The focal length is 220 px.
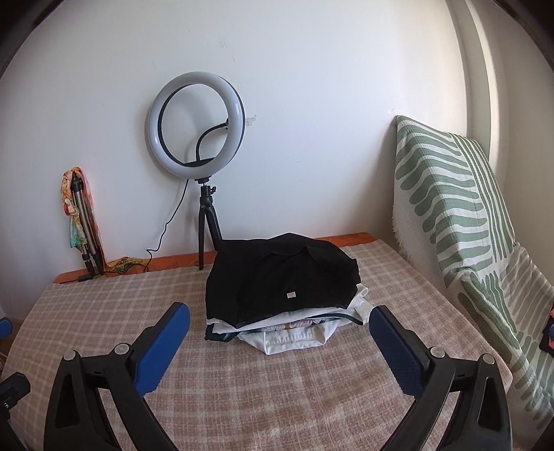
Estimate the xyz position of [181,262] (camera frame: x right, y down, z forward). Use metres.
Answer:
(-0.269, 0.100, 0.562)

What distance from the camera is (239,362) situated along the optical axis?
27.3 cm

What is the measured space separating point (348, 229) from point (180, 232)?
1.850 feet

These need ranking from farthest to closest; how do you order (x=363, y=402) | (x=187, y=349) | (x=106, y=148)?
(x=106, y=148) > (x=187, y=349) > (x=363, y=402)

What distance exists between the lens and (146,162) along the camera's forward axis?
495mm

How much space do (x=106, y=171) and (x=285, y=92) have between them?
551mm

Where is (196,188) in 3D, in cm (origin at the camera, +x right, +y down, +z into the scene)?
(-22.1, -10.4, 56.6)

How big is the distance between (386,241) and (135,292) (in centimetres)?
87.0

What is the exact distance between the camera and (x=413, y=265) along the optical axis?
54.5 cm

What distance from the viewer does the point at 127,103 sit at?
0.414m

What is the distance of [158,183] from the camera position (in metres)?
0.526

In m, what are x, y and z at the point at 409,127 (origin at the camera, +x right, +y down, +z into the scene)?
(0.430, -0.329, 0.561)

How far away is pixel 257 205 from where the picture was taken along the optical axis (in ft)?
2.073

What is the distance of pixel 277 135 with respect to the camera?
57.0 cm

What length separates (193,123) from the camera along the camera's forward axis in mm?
495

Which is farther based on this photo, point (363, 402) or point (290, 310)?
point (290, 310)

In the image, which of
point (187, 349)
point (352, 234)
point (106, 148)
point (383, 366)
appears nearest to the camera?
point (383, 366)

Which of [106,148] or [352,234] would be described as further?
[352,234]

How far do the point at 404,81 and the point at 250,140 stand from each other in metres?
0.652

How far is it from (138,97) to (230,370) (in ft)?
2.152

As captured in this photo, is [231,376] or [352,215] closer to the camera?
[231,376]

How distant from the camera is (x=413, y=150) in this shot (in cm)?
54.4

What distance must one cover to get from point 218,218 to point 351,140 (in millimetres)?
482
